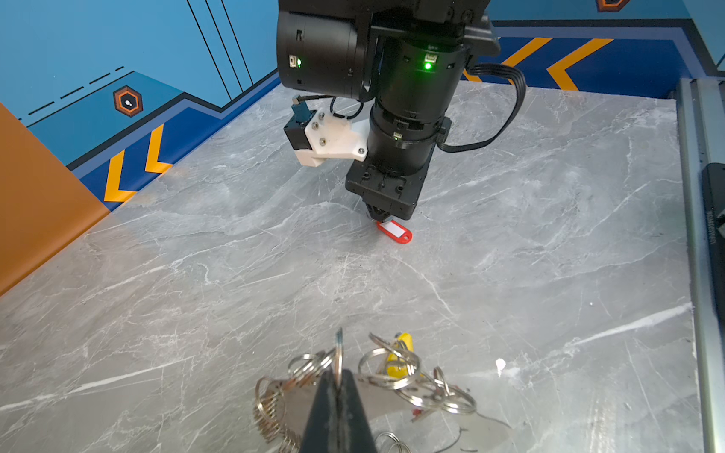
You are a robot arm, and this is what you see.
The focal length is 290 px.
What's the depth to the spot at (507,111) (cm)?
49.0 cm

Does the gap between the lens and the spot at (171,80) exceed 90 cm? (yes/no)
no

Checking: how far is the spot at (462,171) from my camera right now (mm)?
412 mm

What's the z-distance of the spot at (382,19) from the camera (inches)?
7.1 in

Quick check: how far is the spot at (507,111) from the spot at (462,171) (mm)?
163 mm

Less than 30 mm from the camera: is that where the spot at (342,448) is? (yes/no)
no

